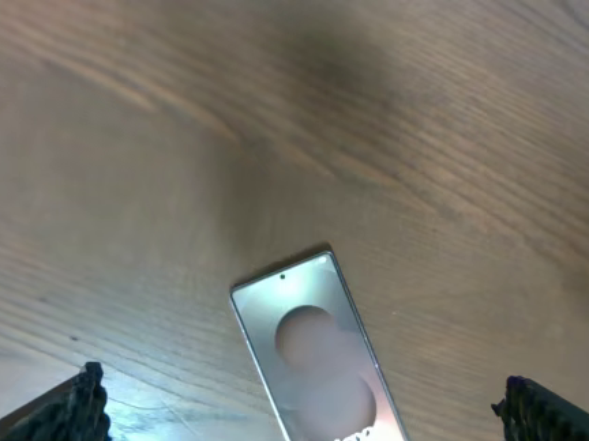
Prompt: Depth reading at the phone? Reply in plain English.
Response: In this image, the depth of the phone is roughly 30.7 centimetres.

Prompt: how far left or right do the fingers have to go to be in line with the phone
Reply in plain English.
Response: Compared with the fingertips, the phone sits off to the side by 0.4 centimetres left.

